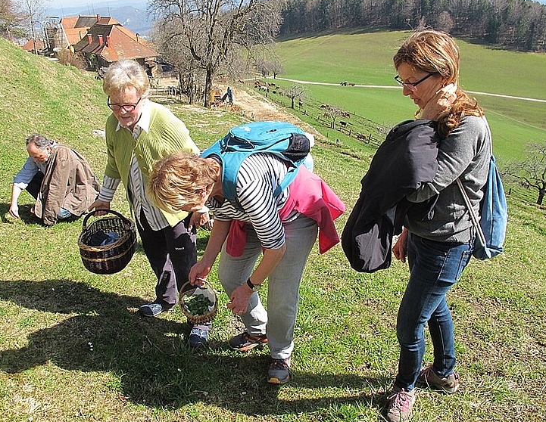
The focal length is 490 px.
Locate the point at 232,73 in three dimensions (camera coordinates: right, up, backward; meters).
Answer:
(-2.44, 8.36, -29.60)

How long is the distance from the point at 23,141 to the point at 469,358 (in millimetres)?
8385

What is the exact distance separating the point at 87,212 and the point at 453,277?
4.87m

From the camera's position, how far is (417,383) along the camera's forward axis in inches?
134

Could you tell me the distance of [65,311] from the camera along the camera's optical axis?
4.15 metres

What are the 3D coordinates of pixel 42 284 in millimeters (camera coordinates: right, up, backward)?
(-2167, -695, -4576)

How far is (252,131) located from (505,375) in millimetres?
2626

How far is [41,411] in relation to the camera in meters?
3.09

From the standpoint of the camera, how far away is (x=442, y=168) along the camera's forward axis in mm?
2253

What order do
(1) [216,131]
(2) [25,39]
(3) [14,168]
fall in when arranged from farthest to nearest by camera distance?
1. (2) [25,39]
2. (1) [216,131]
3. (3) [14,168]

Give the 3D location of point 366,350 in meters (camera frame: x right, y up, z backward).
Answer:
(0.75, -1.11, -3.88)

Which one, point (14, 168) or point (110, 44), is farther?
point (110, 44)

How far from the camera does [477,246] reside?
259 cm

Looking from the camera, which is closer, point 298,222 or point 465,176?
point 465,176

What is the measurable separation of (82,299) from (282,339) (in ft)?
6.69

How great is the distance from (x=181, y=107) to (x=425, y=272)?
19.4 meters

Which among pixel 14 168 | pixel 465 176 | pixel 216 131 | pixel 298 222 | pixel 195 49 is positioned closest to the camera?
pixel 465 176

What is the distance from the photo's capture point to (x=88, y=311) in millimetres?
4147

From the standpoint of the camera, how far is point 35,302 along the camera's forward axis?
427 cm

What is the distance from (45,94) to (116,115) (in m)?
10.5

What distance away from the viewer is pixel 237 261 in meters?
3.26

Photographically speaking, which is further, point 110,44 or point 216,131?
point 110,44

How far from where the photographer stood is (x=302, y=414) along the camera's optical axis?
320cm
